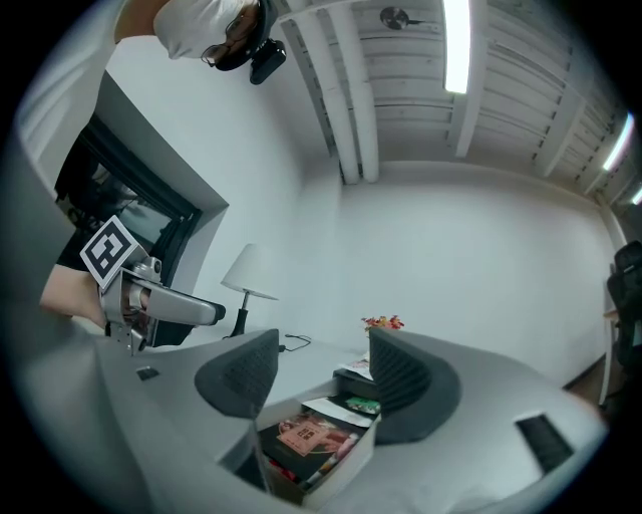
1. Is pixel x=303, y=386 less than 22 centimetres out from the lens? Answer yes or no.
No.
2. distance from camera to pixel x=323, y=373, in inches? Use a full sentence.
Along the camera's viewing axis, pixel x=323, y=373 is 14.0 inches out.
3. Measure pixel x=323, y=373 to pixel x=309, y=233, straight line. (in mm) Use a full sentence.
The estimated distance from pixel x=309, y=233 to pixel x=323, y=373 is 1057 millimetres.
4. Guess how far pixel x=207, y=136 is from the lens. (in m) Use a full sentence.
Measured from the camera, pixel x=207, y=136 is 0.520 metres away.
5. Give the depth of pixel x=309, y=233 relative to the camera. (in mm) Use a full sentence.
From the lens, pixel x=309, y=233 is about 1277 millimetres away.
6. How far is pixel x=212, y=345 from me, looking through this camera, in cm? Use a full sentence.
Along the camera's viewing axis, pixel x=212, y=345 is 6.8 centimetres out.
